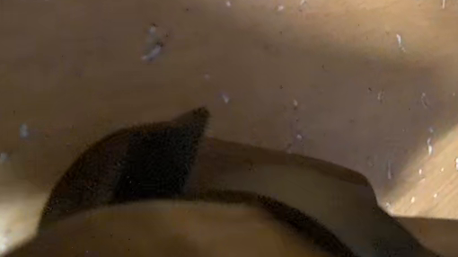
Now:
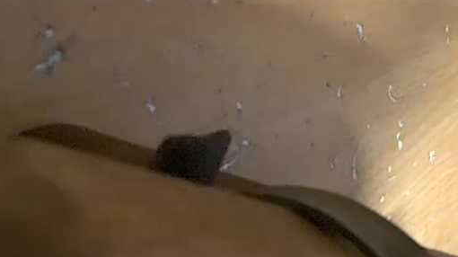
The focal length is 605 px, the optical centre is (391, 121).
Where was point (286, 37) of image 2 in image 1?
[337, 43]
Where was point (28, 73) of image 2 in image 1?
[134, 63]
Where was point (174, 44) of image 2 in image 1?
[246, 44]
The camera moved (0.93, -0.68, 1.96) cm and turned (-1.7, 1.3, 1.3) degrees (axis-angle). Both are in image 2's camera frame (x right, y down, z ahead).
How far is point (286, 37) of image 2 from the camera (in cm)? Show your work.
Match in image 1: (337, 43)
Lens distortion: small, but non-square pixels can throw off triangulation
Depth ≈ 20.0 cm
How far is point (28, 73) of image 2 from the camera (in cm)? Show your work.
Match in image 1: (134, 63)
Lens distortion: small
Corrected for the turn = (134, 63) rotated by (1.7, -1.3, -1.3) degrees = (115, 50)
Parallax in x = 115 − 28 = 87 px
Pixels from centre = 115 − 391 = -276 px
Depth = (focal length × move right − pixels from centre × move ahead) / parallax = (605 × 0.93 − (-276) × 1.96) / 87 = (562.65 − (-540.96)) / 87 = 1103.61 / 87 = 12.7 cm
